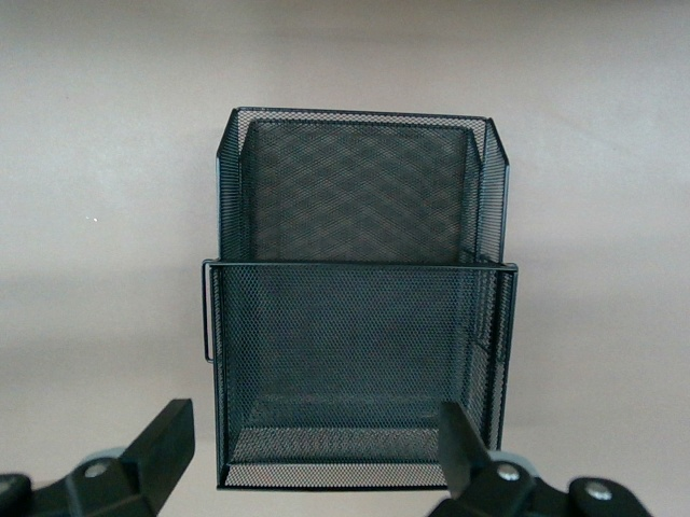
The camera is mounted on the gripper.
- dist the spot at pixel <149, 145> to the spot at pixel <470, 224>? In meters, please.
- about 0.363 m
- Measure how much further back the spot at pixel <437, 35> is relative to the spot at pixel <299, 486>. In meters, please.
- about 0.089 m
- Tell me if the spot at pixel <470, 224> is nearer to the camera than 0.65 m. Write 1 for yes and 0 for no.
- 1
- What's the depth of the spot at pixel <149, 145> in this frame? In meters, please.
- about 0.456 m
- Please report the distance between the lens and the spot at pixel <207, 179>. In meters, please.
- about 0.463 m
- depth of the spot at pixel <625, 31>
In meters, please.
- about 0.454 m
